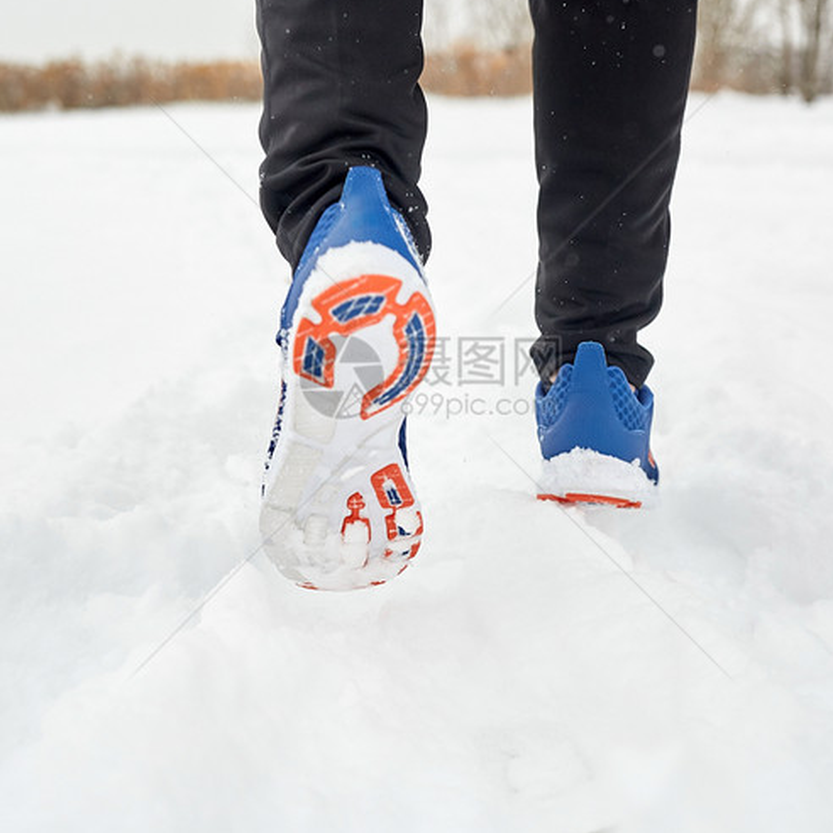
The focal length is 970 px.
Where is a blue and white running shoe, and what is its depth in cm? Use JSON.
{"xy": [347, 397], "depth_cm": 58.5}
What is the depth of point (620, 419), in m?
0.774
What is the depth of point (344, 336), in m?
0.564
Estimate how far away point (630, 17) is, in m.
0.712
